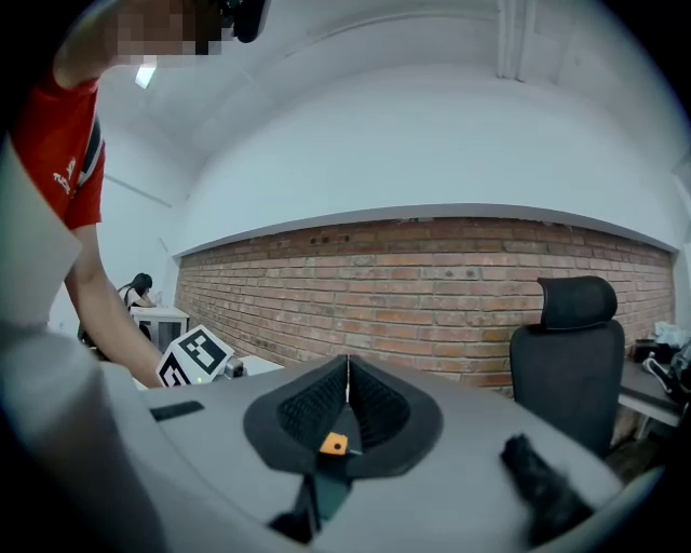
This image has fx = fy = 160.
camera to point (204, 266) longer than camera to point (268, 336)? Yes
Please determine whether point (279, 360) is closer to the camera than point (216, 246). Yes
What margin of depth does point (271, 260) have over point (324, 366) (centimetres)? Estimated 85.3 cm.
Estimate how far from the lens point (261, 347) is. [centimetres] It's about 86.2 cm away.
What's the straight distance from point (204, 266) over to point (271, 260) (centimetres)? 102.8 cm or so.
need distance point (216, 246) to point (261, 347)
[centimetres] I get 108.4 cm.
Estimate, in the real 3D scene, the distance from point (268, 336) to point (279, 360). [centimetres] About 15.0 cm.
